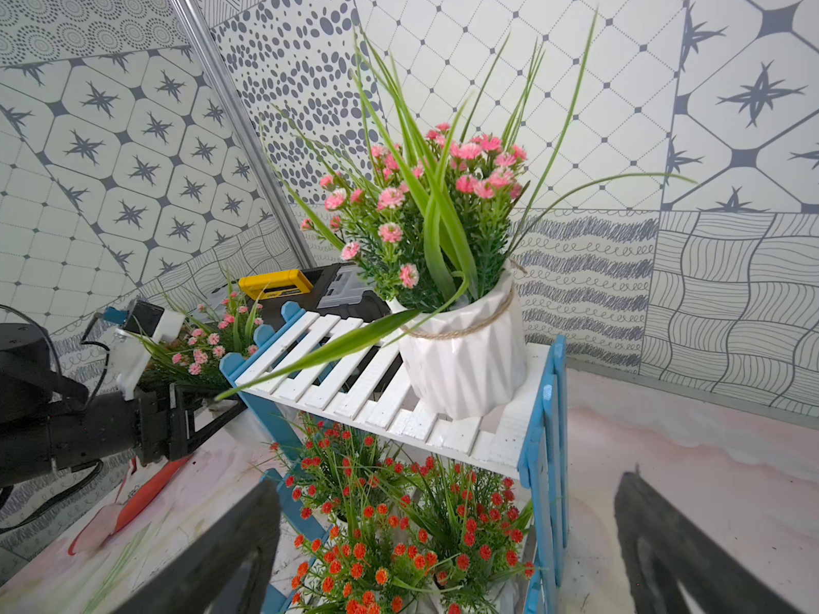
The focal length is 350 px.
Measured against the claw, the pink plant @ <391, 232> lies left.
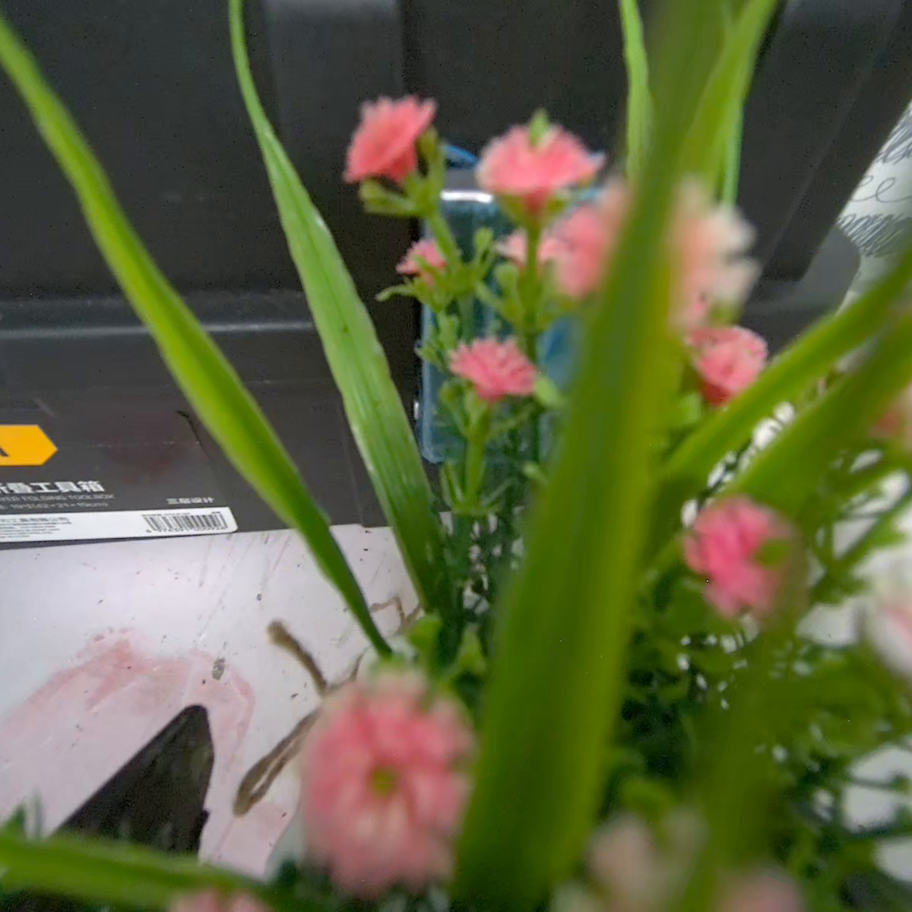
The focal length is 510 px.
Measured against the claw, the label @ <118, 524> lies left.
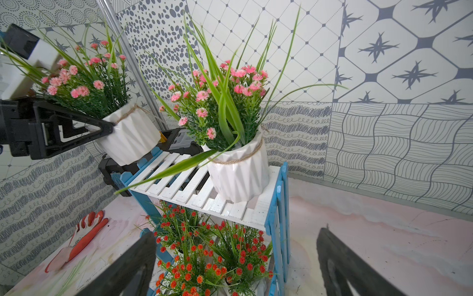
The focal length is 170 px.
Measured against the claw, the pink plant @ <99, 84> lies left.
